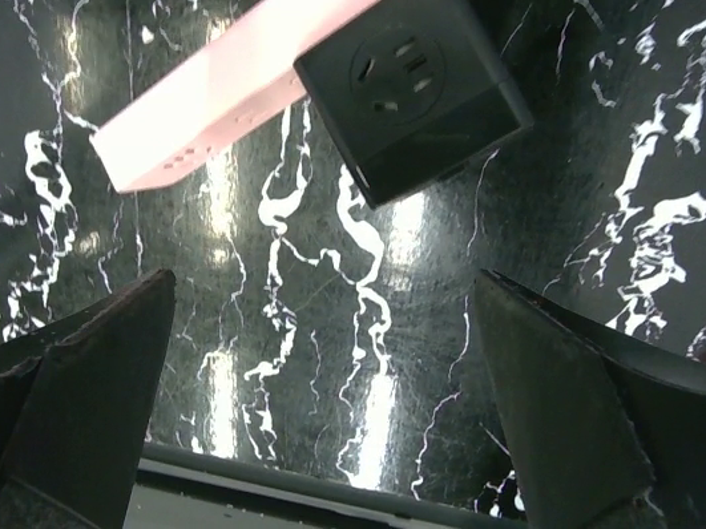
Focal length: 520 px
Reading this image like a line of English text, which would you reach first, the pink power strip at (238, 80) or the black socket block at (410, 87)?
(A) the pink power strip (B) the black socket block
A

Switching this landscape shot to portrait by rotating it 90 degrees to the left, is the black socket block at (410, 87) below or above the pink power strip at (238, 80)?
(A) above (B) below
A

